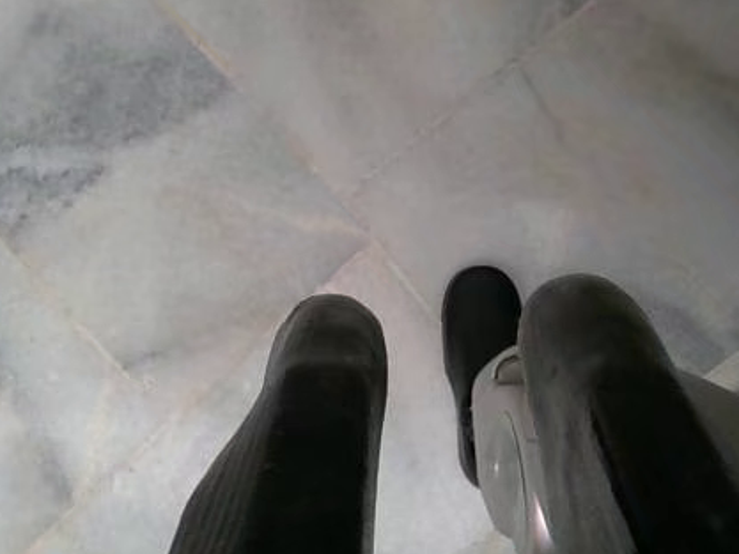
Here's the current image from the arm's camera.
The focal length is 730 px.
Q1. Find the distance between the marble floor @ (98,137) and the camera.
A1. about 25.7 inches

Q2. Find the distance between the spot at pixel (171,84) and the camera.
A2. about 25.3 inches

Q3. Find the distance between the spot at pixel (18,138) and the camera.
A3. about 25.9 inches

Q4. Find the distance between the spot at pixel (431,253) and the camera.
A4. about 25.0 inches

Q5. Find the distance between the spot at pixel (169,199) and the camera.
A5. about 25.6 inches

